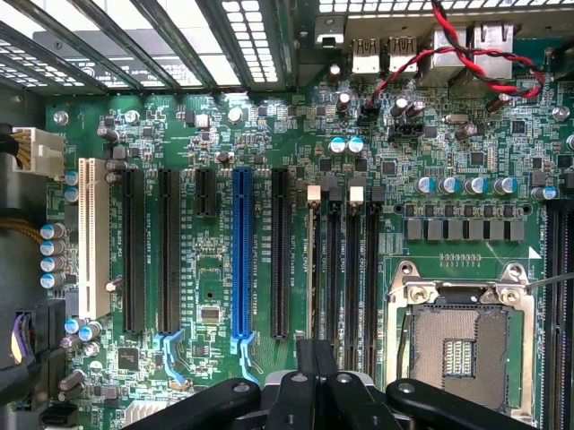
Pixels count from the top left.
the spot at (311, 266) depth from viewpoint (centimeters) ... 19.0
the open CPU socket at (461, 337) depth (from camera) (centimeters) ... 18.6
nearer item, the spot at (447, 404) vs the spot at (284, 296) ... spot at (447, 404)
range the spot at (311, 266) to the open CPU socket at (461, 337) (centimeters) ... 8.8
the spot at (284, 296)–the spot at (34, 258) distance (centimeters) ... 14.3
the spot at (160, 173) depth value (centimeters) ... 18.8
